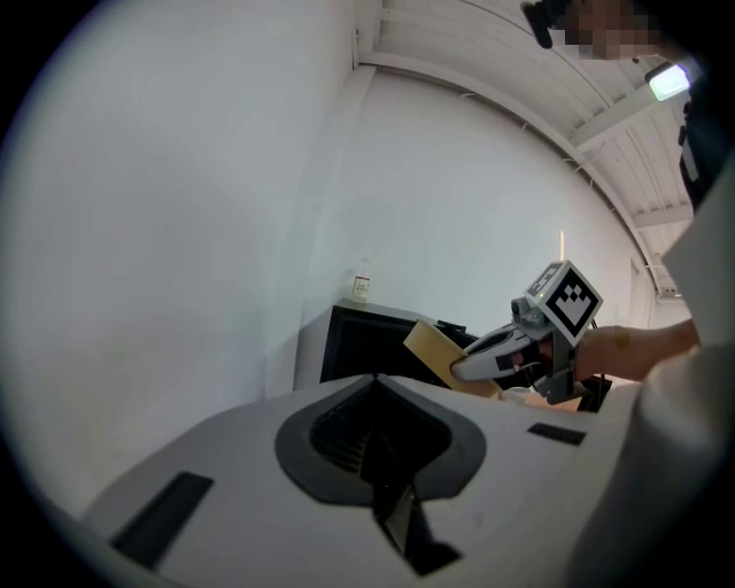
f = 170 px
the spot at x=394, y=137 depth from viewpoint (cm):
80.7
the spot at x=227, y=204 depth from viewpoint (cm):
35.7
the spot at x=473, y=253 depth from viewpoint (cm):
84.5
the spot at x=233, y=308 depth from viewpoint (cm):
47.0
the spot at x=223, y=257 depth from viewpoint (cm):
39.2
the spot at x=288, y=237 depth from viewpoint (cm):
72.4
